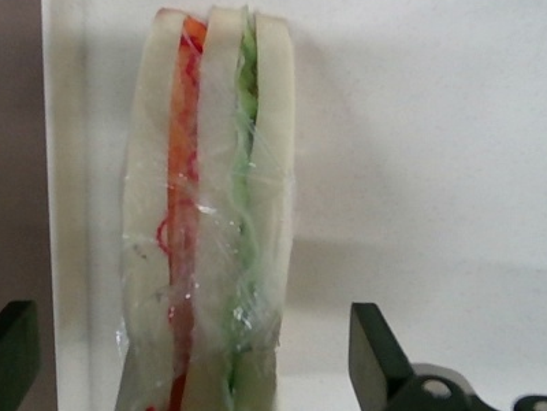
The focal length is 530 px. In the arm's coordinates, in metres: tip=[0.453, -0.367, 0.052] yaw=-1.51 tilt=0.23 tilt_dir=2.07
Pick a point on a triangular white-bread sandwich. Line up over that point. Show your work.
Triangular white-bread sandwich: at (207, 243)
Where the gripper would land: (198, 310)
Gap right in the picture ≈ 0.006 m
Gap up in the picture ≈ 0.026 m
Picture right, in the arm's axes = (cos(yaw), sin(yaw)) = (cos(-1.51), sin(-1.51)) = (0.061, -0.998)
Picture up, in the arm's axes = (-sin(yaw), cos(yaw)) = (0.998, 0.061)
Move = gap right × picture right + gap up × picture up = 0.006 × (0.061, -0.998) + 0.026 × (0.998, 0.061) = (0.026, -0.004) m
New position = tip + move = (0.453, -0.367) + (0.026, -0.004) = (0.479, -0.371) m
Distance to move = √(0.026² + (-0.004)²) = 0.026 m
Already lined up (within 0.02 m)? 0.026 ≥ 0.02, so no
